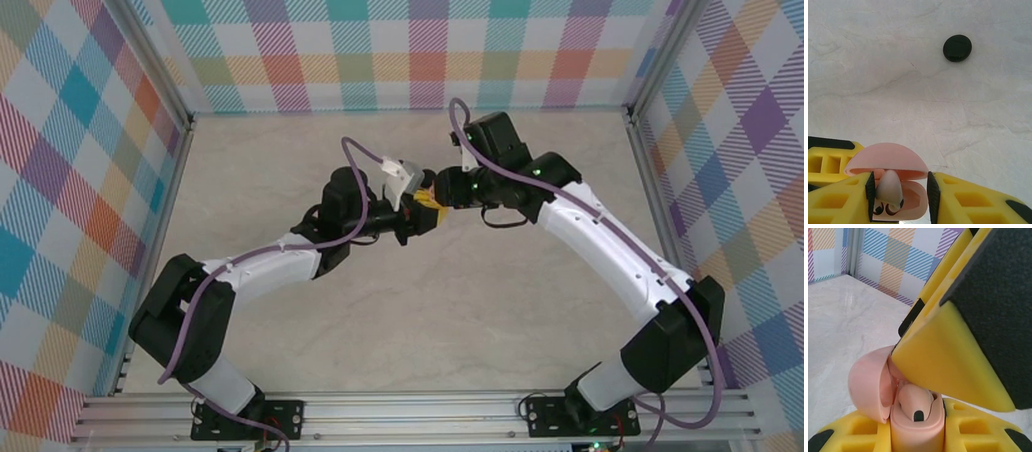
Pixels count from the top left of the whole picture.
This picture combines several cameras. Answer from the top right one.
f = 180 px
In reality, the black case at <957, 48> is 1.9 inches wide.
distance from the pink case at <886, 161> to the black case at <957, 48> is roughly 11.3 inches
